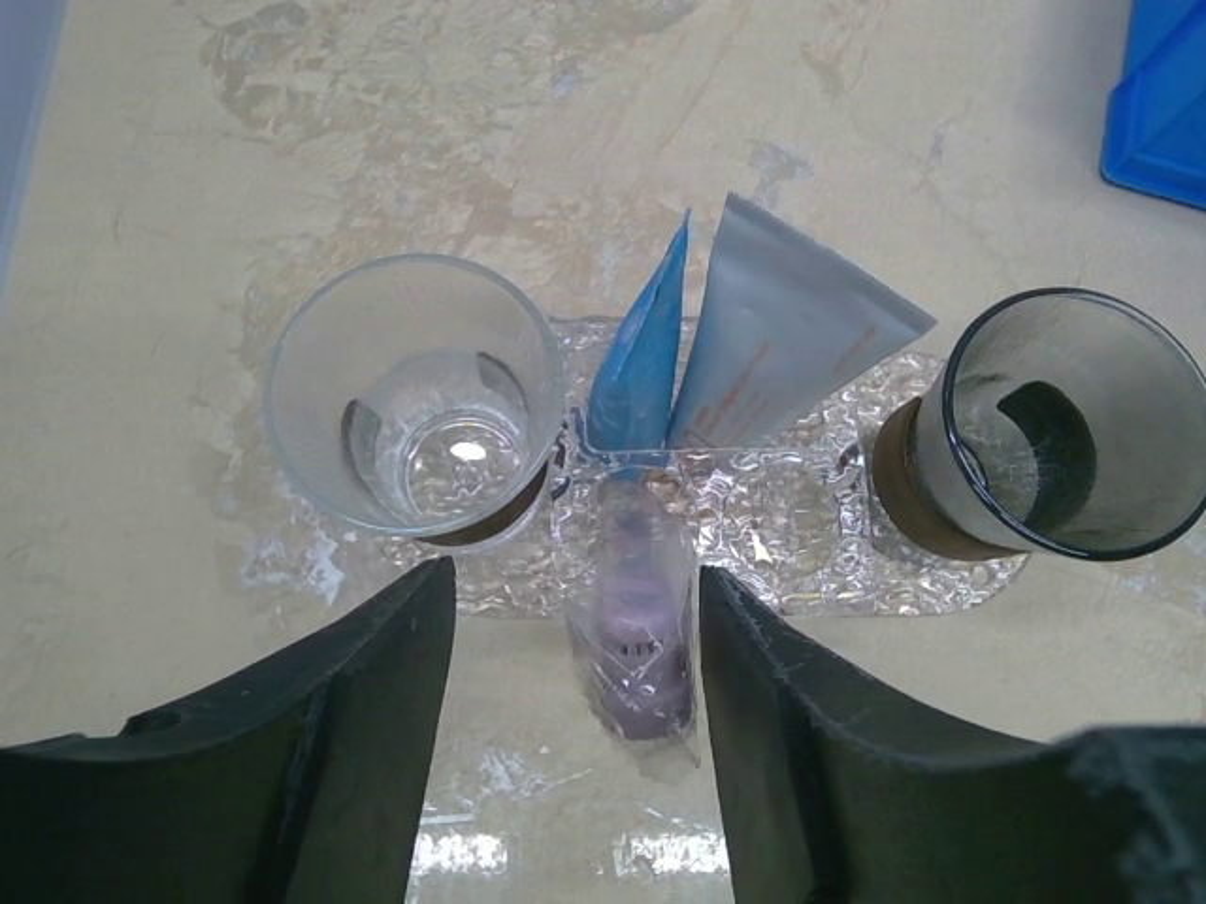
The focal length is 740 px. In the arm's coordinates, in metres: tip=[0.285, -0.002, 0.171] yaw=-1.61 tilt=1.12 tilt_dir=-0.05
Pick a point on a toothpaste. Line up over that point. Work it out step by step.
Toothpaste: pixel (782, 321)
Spot straight below the gripper: (581, 622)
Gap right in the image ≈ 0.046 m
Gap up in the image ≈ 0.059 m
Image right, in the arm's axes = (cos(yaw), sin(yaw)) = (cos(-1.61), sin(-1.61)) = (-0.039, -0.999)
Image up, in the arm's axes = (-sin(yaw), cos(yaw)) = (0.999, -0.039)
Move = gap right × image right + gap up × image up = 0.046 × (-0.039, -0.999) + 0.059 × (0.999, -0.039) = (0.057, -0.048) m
Goal = tip + move = (0.285, -0.002) + (0.057, -0.048) = (0.342, -0.050) m
Length of the move = √(0.057² + (-0.048)²) = 0.075 m
Already lined up (within 0.02 m)? 0.075 ≥ 0.02, so no
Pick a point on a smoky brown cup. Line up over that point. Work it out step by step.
Smoky brown cup: pixel (1056, 424)
Spot straight below the gripper: (581, 622)
Gap right in the image ≈ 0.169 m
Gap up in the image ≈ 0.066 m
Image right, in the arm's axes = (cos(yaw), sin(yaw)) = (cos(-1.61), sin(-1.61)) = (-0.039, -0.999)
Image up, in the arm's axes = (-sin(yaw), cos(yaw)) = (0.999, -0.039)
Move = gap right × image right + gap up × image up = 0.169 × (-0.039, -0.999) + 0.066 × (0.999, -0.039) = (0.059, -0.171) m
Goal = tip + move = (0.285, -0.002) + (0.059, -0.171) = (0.344, -0.173) m
Length of the move = √(0.059² + (-0.171)²) = 0.181 m
Already lined up (within 0.02 m)? 0.181 ≥ 0.02, so no
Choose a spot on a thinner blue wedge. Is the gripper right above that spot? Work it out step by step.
Thinner blue wedge: pixel (632, 347)
Spot straight below the gripper: (581, 622)
Gap right in the image ≈ 0.012 m
Gap up in the image ≈ 0.051 m
Image right, in the arm's axes = (cos(yaw), sin(yaw)) = (cos(-1.61), sin(-1.61)) = (-0.039, -0.999)
Image up, in the arm's axes = (-sin(yaw), cos(yaw)) = (0.999, -0.039)
Move = gap right × image right + gap up × image up = 0.012 × (-0.039, -0.999) + 0.051 × (0.999, -0.039) = (0.050, -0.014) m
Goal = tip + move = (0.285, -0.002) + (0.050, -0.014) = (0.335, -0.016) m
Length of the move = √(0.050² + (-0.014)²) = 0.052 m
Lined up (within 0.02 m)? 0.052 ≥ 0.02, so no
